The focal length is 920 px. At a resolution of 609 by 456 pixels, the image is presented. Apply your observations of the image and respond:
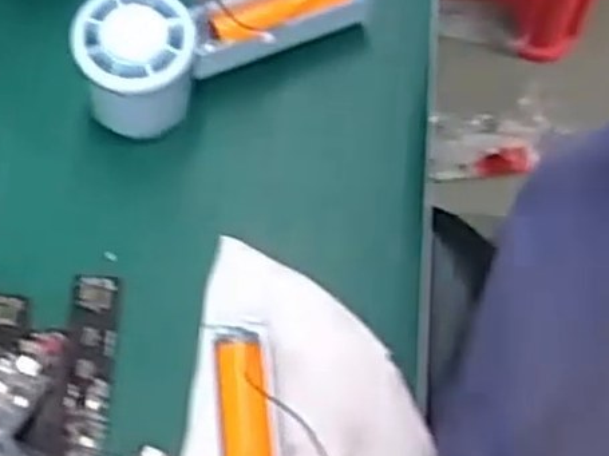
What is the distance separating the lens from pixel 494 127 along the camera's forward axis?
51.27 inches

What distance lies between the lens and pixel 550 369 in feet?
1.55

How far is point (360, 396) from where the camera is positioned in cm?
42.0

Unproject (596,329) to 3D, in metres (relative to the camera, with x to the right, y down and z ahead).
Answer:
(0.131, 0.045, 0.442)

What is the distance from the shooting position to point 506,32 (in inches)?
52.46

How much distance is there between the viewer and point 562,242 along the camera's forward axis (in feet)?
1.52

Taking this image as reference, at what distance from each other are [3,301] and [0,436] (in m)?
0.07

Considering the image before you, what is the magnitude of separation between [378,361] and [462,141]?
849 mm

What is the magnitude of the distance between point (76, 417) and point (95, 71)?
0.15m

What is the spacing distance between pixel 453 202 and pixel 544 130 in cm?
16.6

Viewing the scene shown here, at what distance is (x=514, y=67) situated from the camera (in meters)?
1.34

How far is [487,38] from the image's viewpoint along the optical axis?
133.7 centimetres

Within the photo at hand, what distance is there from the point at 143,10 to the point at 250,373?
0.563ft

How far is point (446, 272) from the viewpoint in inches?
25.50

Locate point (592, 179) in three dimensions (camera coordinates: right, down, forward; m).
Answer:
(0.133, -0.023, 0.444)

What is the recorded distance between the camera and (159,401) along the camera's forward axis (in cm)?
42.3

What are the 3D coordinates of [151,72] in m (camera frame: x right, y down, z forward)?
(-0.069, -0.070, 0.407)

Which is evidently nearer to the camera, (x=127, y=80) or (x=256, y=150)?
(x=127, y=80)

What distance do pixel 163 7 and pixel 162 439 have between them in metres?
0.20
